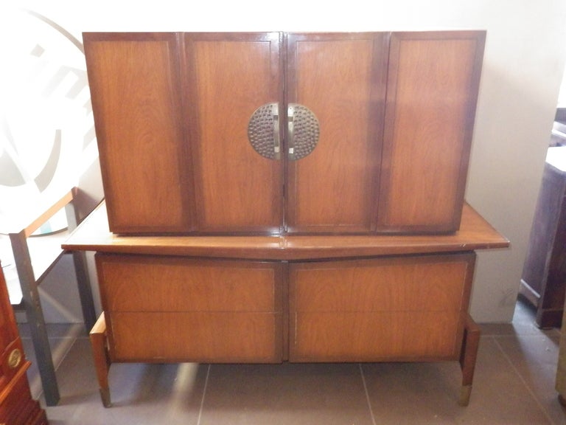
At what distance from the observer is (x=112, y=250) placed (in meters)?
1.67

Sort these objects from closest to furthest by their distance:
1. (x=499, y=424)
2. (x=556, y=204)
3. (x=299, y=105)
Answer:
(x=299, y=105), (x=499, y=424), (x=556, y=204)

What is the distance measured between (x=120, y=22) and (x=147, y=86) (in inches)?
22.2

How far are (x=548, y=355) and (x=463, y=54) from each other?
4.99 ft

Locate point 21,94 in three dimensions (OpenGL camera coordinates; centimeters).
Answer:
(-108, 48, -202)

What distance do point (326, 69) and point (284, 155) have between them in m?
0.30

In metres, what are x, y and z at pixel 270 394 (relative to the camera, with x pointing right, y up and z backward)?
(-0.05, -0.75, -2.01)

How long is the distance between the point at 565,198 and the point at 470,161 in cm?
45

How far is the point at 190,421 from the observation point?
1879 mm

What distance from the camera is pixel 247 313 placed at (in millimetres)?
1787

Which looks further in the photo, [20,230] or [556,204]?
[556,204]

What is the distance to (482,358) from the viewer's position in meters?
2.23

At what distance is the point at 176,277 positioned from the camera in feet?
5.68

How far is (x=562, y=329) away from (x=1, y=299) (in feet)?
6.68

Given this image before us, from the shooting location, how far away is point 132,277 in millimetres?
1731

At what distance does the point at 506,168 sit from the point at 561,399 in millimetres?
978

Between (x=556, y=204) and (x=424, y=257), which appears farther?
(x=556, y=204)

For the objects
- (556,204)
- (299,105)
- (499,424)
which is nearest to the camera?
(299,105)

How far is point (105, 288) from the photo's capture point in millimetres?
1745

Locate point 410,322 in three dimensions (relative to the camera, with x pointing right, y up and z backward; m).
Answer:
(0.47, -0.40, -1.81)

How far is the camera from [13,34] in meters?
1.94

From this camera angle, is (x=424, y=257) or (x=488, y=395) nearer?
(x=424, y=257)

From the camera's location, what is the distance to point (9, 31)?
193cm
